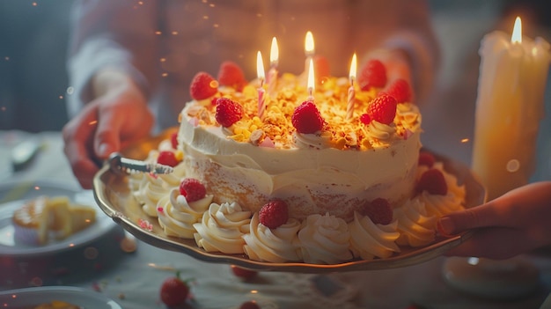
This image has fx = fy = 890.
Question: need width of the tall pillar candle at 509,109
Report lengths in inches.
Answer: I'd say 2.4 in.

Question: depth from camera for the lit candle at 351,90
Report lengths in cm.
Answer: Roughly 80.5 cm from the viewpoint.

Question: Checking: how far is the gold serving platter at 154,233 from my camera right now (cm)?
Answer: Close to 75.8 cm.

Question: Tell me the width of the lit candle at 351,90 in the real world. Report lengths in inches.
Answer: Maybe 0.2 in.

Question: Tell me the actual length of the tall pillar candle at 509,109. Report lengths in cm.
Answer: 16.9 cm.

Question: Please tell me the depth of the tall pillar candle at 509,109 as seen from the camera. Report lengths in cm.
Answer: The tall pillar candle at 509,109 sits about 83.7 cm away.

